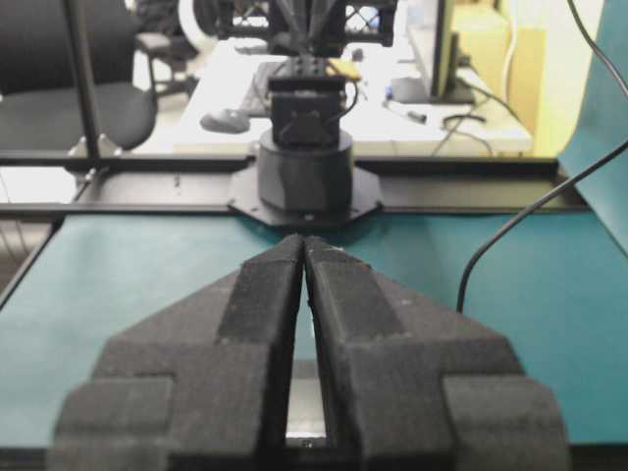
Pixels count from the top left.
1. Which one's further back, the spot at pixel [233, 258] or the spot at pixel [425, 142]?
the spot at pixel [425, 142]
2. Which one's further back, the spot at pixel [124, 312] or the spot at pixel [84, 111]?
the spot at pixel [84, 111]
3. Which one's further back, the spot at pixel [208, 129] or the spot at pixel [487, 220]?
the spot at pixel [208, 129]
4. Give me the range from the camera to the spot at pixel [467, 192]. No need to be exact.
approximately 865 millimeters
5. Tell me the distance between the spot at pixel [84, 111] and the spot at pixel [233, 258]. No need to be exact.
approximately 329 millimeters
